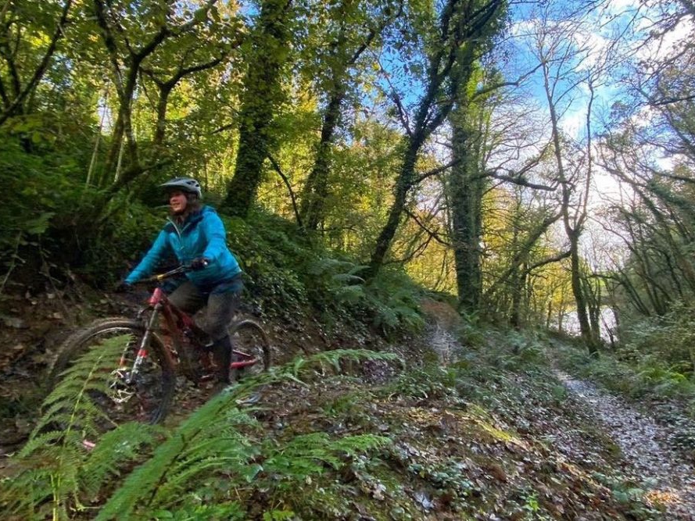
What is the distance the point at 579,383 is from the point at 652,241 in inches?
704

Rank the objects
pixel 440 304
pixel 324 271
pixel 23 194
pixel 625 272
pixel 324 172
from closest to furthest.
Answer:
pixel 23 194 < pixel 324 271 < pixel 324 172 < pixel 440 304 < pixel 625 272

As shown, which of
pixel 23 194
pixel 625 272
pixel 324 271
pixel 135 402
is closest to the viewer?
pixel 135 402

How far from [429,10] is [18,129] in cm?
1057

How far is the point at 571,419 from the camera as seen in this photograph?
8.64 meters

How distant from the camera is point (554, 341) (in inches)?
944

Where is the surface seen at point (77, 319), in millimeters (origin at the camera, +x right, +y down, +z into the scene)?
(-3096, 679, 5201)

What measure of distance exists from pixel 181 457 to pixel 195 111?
5.71 meters

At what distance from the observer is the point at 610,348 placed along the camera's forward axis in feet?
82.9

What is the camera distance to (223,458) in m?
2.08

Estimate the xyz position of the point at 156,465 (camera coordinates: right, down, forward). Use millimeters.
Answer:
(-841, 905, 2013)

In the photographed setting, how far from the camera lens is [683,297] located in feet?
76.6

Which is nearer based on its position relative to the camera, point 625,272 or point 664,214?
point 664,214

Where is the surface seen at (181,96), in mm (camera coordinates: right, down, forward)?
(-2709, -2681, 7476)

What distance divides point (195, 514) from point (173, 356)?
108 inches

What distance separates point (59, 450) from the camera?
8.32 ft

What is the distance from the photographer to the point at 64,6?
4767 mm

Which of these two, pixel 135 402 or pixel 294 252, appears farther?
pixel 294 252

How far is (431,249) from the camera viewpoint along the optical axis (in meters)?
24.0

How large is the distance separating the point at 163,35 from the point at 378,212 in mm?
9835

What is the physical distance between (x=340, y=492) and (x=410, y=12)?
880 centimetres

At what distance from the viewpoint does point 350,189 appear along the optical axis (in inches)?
478

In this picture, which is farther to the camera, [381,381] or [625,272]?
[625,272]
